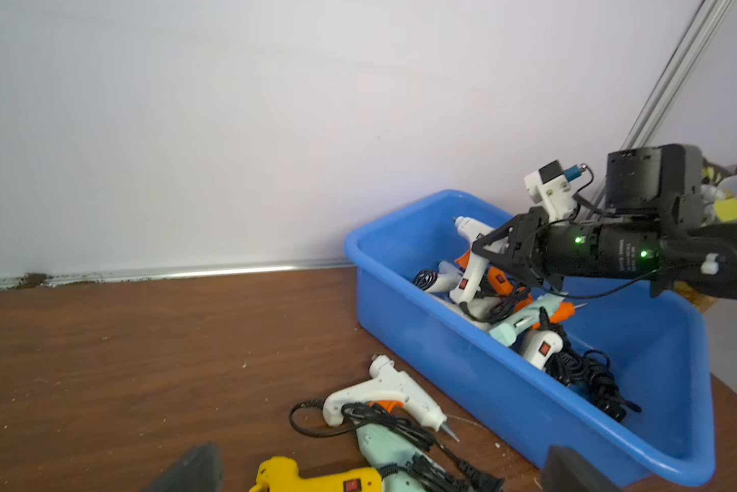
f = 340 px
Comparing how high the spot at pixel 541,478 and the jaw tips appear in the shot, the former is lower.
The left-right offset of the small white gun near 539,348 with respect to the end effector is 0.188 m right.
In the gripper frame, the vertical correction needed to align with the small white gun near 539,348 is 0.173 m down.
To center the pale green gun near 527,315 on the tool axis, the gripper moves 0.189 m right and 0.162 m down.
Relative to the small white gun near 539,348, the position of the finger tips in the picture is lower.
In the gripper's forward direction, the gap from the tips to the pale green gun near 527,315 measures 0.283 m.
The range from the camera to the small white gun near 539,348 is 0.387 m.
